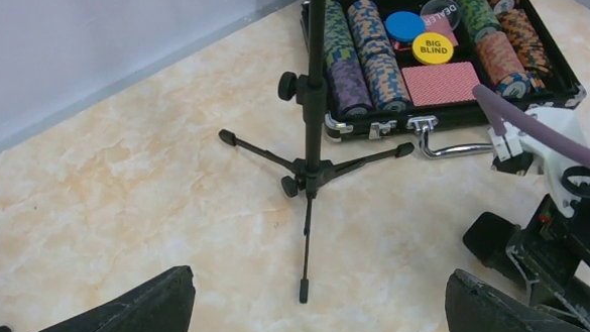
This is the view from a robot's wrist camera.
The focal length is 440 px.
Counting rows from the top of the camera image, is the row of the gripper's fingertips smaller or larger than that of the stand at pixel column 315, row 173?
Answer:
larger
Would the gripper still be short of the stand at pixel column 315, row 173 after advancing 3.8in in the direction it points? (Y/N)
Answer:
Y
